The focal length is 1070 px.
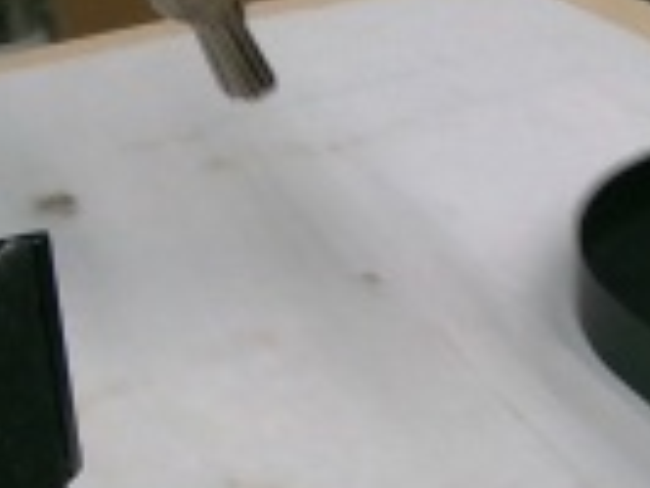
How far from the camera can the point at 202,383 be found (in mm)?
367

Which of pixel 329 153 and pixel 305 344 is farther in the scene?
pixel 329 153

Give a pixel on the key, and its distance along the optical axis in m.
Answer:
[212,7], 0.290 m

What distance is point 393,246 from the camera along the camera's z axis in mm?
427

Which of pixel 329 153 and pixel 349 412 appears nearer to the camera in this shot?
pixel 349 412

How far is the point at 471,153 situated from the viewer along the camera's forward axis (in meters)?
0.490

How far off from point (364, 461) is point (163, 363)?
0.089m

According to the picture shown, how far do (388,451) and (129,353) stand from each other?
10.7 cm

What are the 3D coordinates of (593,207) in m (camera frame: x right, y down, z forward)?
(0.102, -0.014, 0.392)

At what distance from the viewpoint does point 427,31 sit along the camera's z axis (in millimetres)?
630

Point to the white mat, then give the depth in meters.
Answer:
[403, 451], 0.326 meters

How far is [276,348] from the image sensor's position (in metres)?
0.378

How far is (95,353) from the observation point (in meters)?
0.386

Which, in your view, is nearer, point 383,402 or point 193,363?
point 383,402

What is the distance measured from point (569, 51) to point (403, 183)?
0.177 meters

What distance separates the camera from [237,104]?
55.9 centimetres

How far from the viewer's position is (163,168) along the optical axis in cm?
50.4

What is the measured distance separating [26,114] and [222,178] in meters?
0.138

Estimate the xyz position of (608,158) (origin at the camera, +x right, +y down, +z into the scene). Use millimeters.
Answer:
(130, -39, 474)
